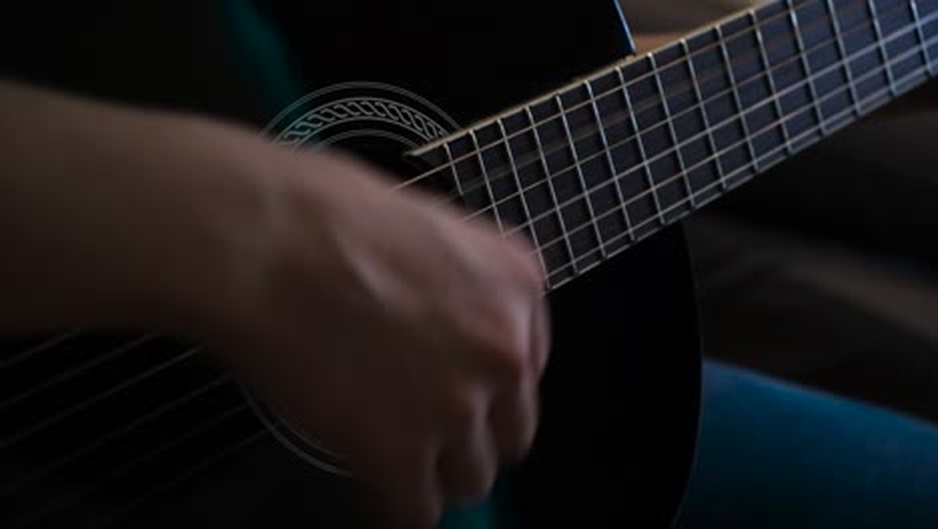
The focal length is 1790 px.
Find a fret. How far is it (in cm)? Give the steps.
Position in the image: (552, 191)
Endpoints: (528, 107), (574, 273)
Span in the image = sqrt((574 - 528)^2 + (273 - 107)^2) = 172 px
True span ≈ 5.9 cm
Depth = focal length * true span / span in the image = 1790 * 5.9 / 172 = 61.4 cm
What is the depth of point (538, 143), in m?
0.611
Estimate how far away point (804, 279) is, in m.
0.915
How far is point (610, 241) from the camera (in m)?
0.629
